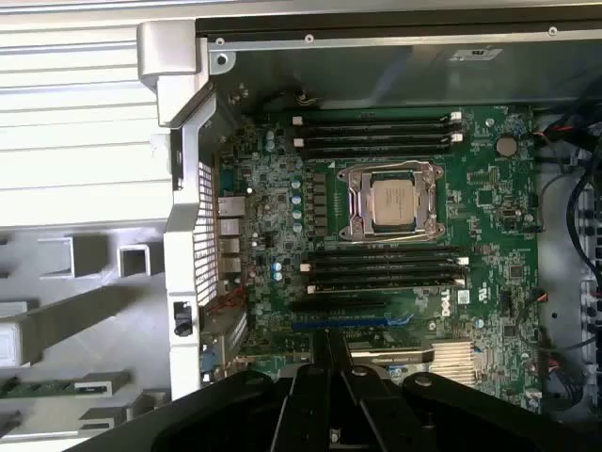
What's the depth of the spot at x=542, y=291 in this frame? Use cm. roughly 35.6 cm
How far would I have to move to get from the spot at x=13, y=166 to the spot at x=421, y=344 in a straight line? Use cm. roughly 43.4 cm
Quick one: the spot at x=299, y=42 nearer the lens than the spot at x=13, y=166? Yes or no? yes
Judging from the image, how far is the spot at x=542, y=291 from the spot at x=309, y=270? Use cm. roughly 22.7 cm
